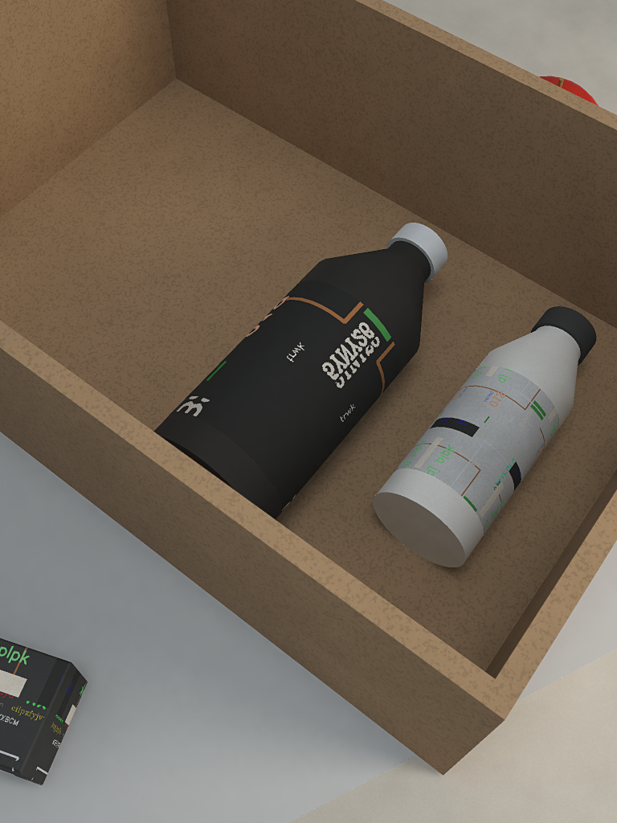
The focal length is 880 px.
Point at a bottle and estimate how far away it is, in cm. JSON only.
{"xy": [485, 440], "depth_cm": 39.4}
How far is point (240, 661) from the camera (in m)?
0.395
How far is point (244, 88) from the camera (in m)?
0.542
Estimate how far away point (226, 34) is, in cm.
51.8
